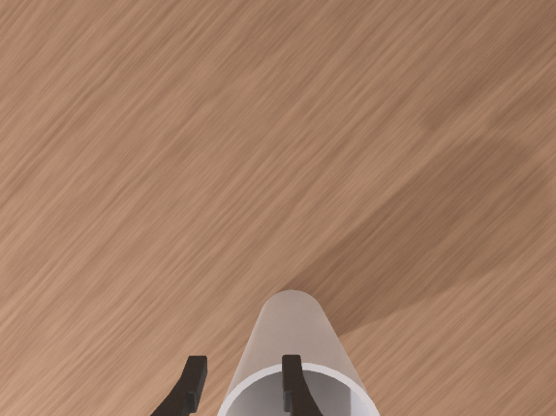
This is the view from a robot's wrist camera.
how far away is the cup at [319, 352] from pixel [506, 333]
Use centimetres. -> ~17.9 cm
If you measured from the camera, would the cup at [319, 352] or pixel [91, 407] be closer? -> The cup at [319, 352] is closest.
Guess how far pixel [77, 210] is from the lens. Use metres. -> It's about 0.230 m away.
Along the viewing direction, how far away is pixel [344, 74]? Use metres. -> Approximately 0.216 m.
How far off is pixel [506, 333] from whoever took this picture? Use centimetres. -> I'd say 23.3 cm.
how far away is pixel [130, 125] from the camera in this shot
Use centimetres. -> It's about 22.3 cm away.
